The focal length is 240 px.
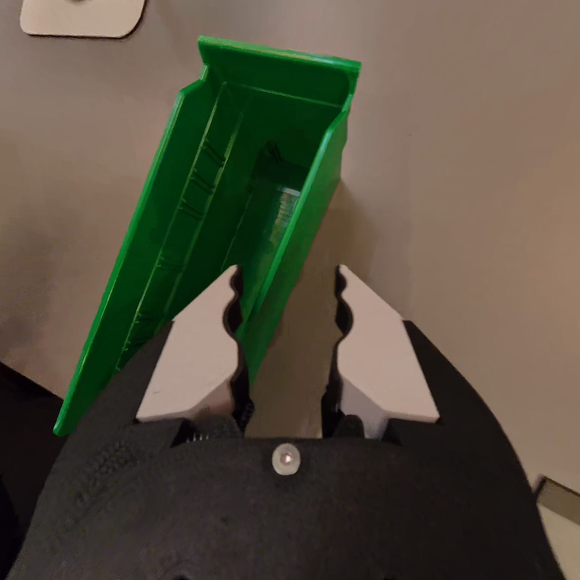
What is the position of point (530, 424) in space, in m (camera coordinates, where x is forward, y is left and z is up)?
(0.182, -0.180, -0.100)

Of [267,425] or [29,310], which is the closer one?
[267,425]

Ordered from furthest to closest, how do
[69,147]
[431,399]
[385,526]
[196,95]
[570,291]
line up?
1. [69,147]
2. [570,291]
3. [196,95]
4. [431,399]
5. [385,526]

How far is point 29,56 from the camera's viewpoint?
0.351m

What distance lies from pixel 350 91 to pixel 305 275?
13.8cm

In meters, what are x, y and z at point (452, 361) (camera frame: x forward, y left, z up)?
(0.198, -0.132, -0.058)

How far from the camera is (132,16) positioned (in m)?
0.298

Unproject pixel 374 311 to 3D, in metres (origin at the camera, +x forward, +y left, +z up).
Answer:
(0.097, -0.033, -0.008)

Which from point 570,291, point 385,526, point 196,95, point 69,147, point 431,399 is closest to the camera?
point 385,526

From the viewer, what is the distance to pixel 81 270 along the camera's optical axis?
12.13 inches

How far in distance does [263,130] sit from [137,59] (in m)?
0.242

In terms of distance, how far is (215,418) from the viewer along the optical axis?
66 mm

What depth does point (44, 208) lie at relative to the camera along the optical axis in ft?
1.083

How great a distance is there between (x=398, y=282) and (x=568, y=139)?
0.159 metres

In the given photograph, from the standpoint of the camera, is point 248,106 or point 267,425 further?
point 267,425

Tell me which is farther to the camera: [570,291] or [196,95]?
[570,291]

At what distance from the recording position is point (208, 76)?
160 mm

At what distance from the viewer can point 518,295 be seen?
188 mm

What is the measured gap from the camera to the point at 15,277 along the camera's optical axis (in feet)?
1.112

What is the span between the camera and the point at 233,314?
0.344 ft

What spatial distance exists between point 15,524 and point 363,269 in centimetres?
53.6

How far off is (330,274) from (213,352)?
0.541 feet

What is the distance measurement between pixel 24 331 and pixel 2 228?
0.511 ft
